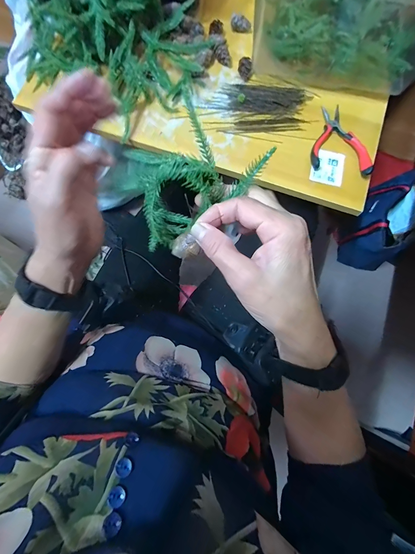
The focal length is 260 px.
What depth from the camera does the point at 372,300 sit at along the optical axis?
885 mm

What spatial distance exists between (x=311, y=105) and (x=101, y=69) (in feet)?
1.20

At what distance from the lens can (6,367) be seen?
0.855 feet

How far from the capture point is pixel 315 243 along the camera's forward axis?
983 mm

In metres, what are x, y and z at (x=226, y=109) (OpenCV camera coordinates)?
(0.032, -0.283, 0.442)

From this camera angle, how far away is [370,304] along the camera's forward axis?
884 millimetres

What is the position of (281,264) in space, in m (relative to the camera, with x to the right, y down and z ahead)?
(0.050, -0.009, 0.177)

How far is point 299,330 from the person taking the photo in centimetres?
18.8

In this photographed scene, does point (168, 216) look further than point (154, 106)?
No

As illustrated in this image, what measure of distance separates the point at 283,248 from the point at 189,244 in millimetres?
79

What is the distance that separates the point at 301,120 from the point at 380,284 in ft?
2.26

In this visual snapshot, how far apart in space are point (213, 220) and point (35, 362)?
23.8 cm

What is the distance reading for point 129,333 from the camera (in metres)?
0.34

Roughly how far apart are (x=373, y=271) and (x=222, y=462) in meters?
0.90

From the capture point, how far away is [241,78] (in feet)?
1.47

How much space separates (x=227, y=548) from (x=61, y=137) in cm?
32.4

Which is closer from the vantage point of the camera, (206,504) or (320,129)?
(206,504)

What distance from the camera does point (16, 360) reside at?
0.853 feet

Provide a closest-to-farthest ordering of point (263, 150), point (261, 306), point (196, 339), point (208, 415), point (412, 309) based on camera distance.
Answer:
point (261, 306) < point (208, 415) < point (196, 339) < point (263, 150) < point (412, 309)

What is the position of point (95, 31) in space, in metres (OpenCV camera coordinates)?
(-0.170, -0.374, 0.399)

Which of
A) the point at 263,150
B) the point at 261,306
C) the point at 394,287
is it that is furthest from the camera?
the point at 394,287

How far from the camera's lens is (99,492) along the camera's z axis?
0.19 m
